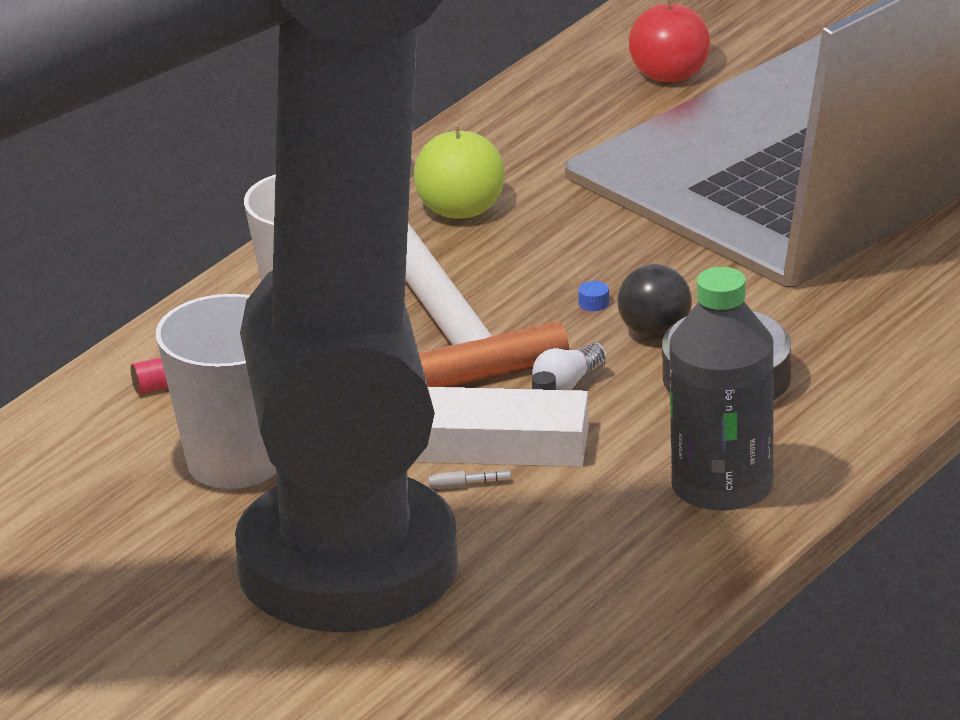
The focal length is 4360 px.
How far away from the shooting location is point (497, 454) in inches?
110.56

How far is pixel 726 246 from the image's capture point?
3016 millimetres

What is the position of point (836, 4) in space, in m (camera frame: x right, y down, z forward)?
(0.273, -0.272, 3.337)

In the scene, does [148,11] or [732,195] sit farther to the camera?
[732,195]

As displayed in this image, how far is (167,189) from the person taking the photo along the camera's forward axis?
445.7 cm

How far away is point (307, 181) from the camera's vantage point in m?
2.53

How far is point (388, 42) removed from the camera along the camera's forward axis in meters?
2.49

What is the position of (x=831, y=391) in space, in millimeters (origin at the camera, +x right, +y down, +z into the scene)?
(232, 21, 2873)

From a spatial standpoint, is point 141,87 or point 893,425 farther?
point 141,87

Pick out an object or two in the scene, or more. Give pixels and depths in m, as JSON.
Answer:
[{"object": "bottle", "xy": [721, 398], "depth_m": 2.714}, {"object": "bulb", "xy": [570, 364], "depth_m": 2.865}]

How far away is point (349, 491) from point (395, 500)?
0.173 ft

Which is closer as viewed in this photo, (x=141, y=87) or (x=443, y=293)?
(x=443, y=293)

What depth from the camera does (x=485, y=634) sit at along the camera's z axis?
8.708 ft

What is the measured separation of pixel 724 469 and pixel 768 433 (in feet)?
0.12

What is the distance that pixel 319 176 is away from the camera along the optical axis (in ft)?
8.28

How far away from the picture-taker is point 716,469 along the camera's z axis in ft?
9.00

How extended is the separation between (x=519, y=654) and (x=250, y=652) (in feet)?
0.54

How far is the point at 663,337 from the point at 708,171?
20.7 cm
